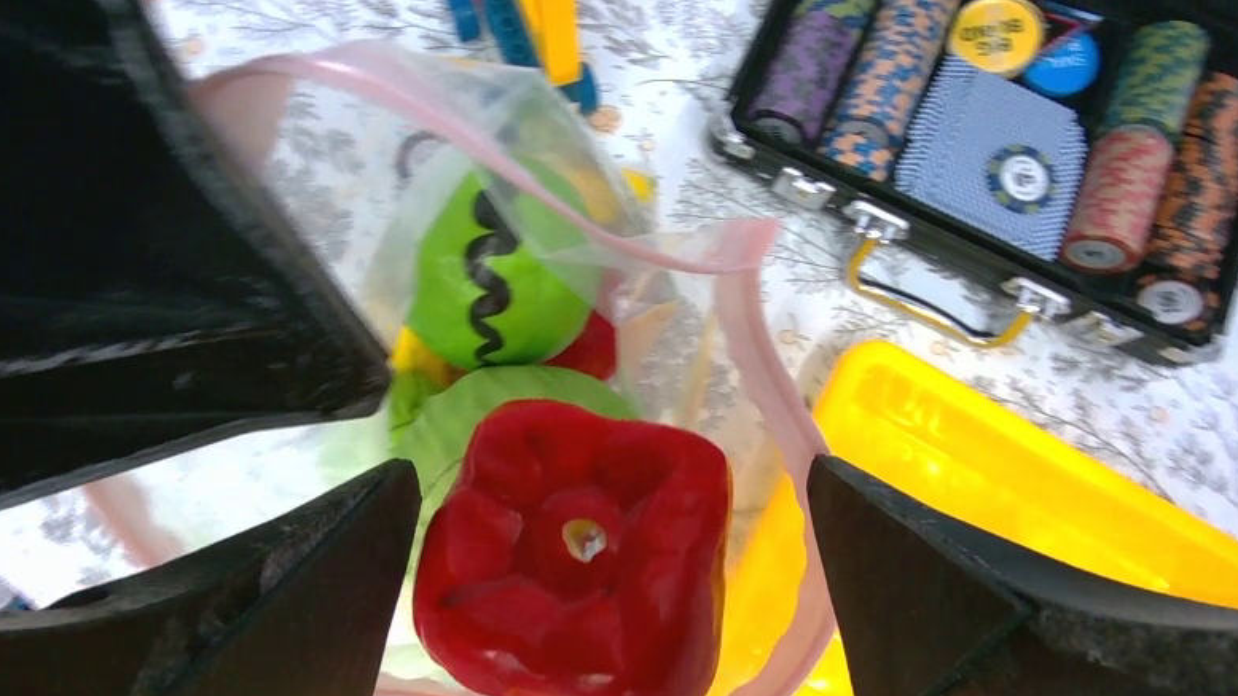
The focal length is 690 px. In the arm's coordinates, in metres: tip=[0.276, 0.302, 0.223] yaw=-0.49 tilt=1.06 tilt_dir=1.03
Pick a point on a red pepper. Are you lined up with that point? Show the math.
Red pepper: pixel (572, 551)
Going straight down, the gripper lands at: (611, 473)
Offset right in the image ≈ -0.009 m
Offset up in the image ≈ -0.017 m
Image right, in the arm's axes = (cos(yaw), sin(yaw)) = (cos(-0.49), sin(-0.49)) = (0.882, -0.471)
Image up, in the arm's axes = (-sin(yaw), cos(yaw)) = (0.471, 0.882)
Move = offset right * image right + offset up * image up = -0.009 * (0.882, -0.471) + (-0.017) * (0.471, 0.882) = (-0.016, -0.011) m
New position = tip + move = (0.276, 0.302) + (-0.016, -0.011) = (0.260, 0.291) m
Distance to move = sqrt((-0.016)^2 + (-0.011)^2) = 0.019 m
Lined up (within 0.02 m)? 0.019 < 0.02, so yes
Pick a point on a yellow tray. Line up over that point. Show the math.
Yellow tray: pixel (910, 424)
Going straight down, the gripper lands at: (611, 473)
Offset right in the image ≈ 0.172 m
Offset up in the image ≈ 0.037 m
Image right, in the arm's axes = (cos(yaw), sin(yaw)) = (cos(-0.49), sin(-0.49)) = (0.882, -0.471)
Image up, in the arm's axes = (-sin(yaw), cos(yaw)) = (0.471, 0.882)
Move = offset right * image right + offset up * image up = 0.172 * (0.882, -0.471) + 0.037 * (0.471, 0.882) = (0.169, -0.048) m
New position = tip + move = (0.276, 0.302) + (0.169, -0.048) = (0.445, 0.254) m
Distance to move = sqrt(0.169^2 + (-0.048)^2) = 0.176 m
Lined up before moving (within 0.02 m)? 0.176 >= 0.02, so no
